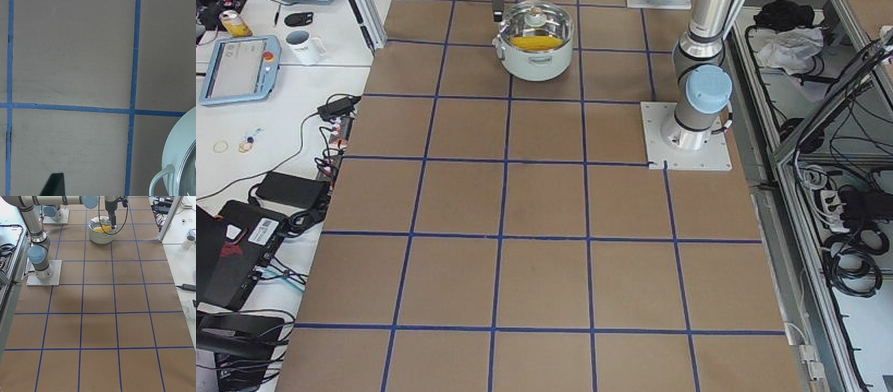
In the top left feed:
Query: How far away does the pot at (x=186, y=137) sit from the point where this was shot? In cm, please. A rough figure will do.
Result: 36
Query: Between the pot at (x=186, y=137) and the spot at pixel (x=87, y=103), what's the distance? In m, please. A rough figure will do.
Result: 0.20
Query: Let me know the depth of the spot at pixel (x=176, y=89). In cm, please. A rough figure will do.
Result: 46
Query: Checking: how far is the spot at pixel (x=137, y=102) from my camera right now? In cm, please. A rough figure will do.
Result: 47
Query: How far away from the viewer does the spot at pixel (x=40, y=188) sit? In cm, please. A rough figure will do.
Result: 51
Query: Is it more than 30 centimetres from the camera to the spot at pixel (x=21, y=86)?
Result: yes
